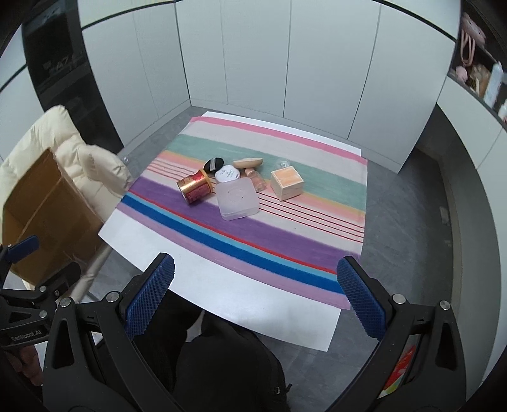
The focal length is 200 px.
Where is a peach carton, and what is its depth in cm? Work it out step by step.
Location: (287, 183)
Endpoints: (282, 168), (292, 197)
Size in the image = √((292 - 282)² + (197 - 168)²) = 31 px
Real size ≈ 6.5 cm
Distance = focal length × real size / size in the image = 200 × 6.5 / 31 = 41.9 cm
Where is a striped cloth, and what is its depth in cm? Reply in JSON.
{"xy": [285, 241], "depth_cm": 35.7}
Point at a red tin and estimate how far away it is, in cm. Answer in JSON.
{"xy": [194, 186], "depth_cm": 37.5}
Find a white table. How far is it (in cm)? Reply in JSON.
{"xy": [203, 279], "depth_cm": 31.5}
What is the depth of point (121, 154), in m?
1.153
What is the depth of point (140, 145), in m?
1.264
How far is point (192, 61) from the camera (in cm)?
119.5
